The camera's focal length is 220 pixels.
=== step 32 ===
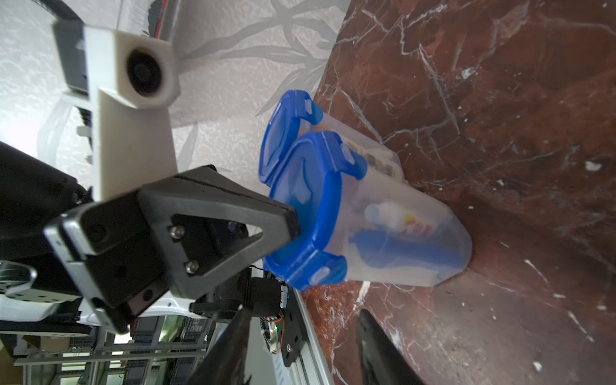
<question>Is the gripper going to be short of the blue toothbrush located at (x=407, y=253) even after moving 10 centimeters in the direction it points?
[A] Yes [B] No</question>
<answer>[B] No</answer>
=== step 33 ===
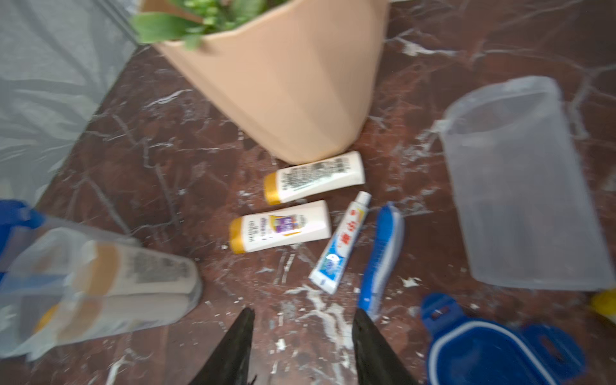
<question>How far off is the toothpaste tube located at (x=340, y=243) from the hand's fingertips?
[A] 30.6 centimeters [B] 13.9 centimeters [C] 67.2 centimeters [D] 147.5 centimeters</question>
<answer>[B] 13.9 centimeters</answer>
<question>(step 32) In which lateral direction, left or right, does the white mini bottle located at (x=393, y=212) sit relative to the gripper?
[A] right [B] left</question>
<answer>[A] right</answer>
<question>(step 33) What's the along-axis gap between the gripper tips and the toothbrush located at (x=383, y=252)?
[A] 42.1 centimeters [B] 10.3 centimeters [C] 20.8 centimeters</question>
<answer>[B] 10.3 centimeters</answer>
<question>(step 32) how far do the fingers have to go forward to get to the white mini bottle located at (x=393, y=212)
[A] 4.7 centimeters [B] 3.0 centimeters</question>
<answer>[A] 4.7 centimeters</answer>
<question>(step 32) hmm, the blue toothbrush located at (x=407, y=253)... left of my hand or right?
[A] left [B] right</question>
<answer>[B] right</answer>
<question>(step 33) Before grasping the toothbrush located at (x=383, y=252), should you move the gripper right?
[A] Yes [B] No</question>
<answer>[A] Yes</answer>
